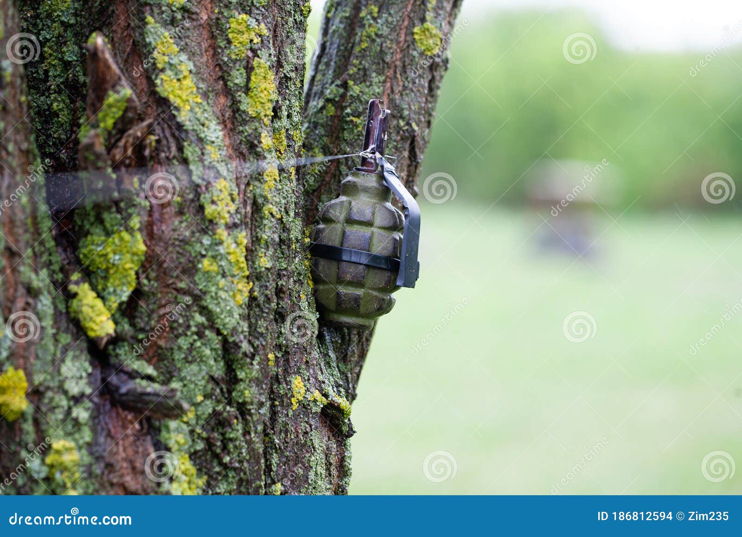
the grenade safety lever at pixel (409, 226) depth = 55.4 centimetres
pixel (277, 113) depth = 53.0 centimetres
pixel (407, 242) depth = 55.4 centimetres
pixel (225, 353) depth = 50.7 centimetres
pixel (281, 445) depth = 53.5 centimetres
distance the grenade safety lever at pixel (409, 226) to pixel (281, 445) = 13.3 centimetres
